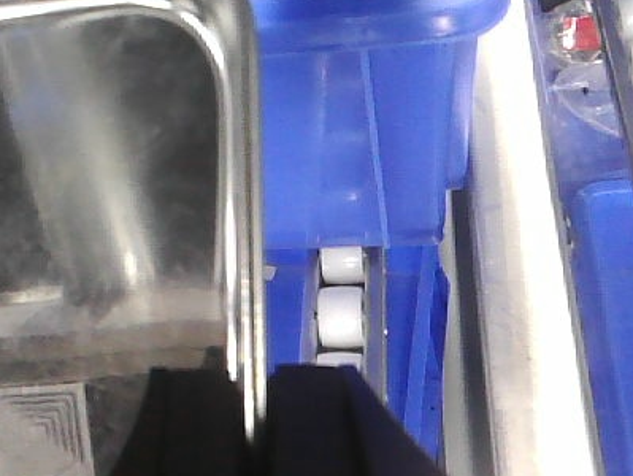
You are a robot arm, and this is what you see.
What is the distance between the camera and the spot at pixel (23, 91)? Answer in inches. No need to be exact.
6

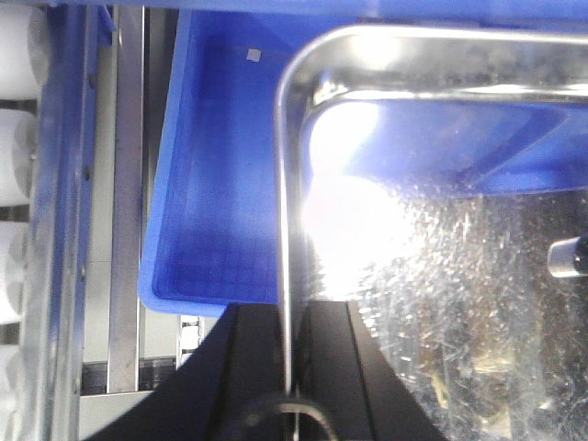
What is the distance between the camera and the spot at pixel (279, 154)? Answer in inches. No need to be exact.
5

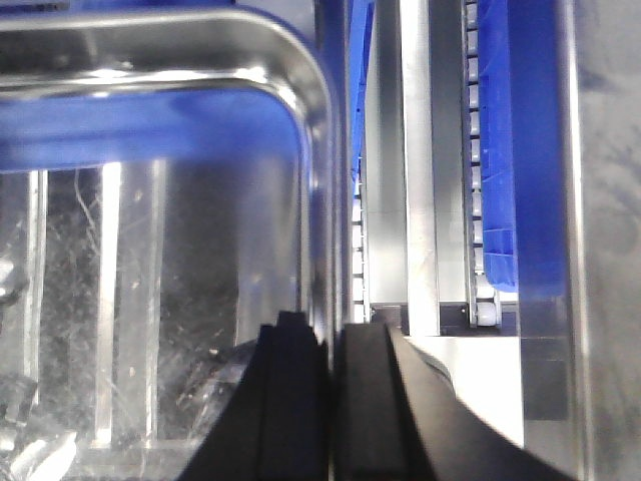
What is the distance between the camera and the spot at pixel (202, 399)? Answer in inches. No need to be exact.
7

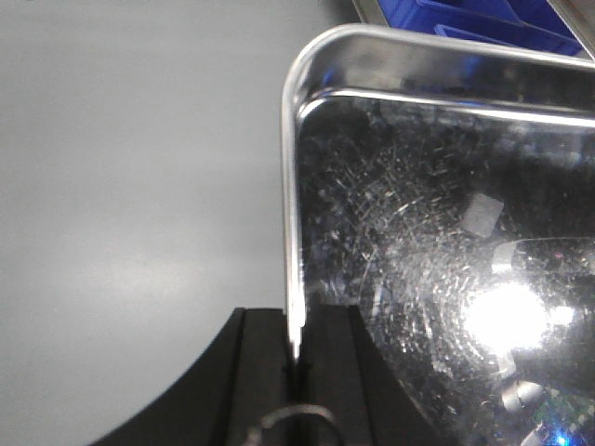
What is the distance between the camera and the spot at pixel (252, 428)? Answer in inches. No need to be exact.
3

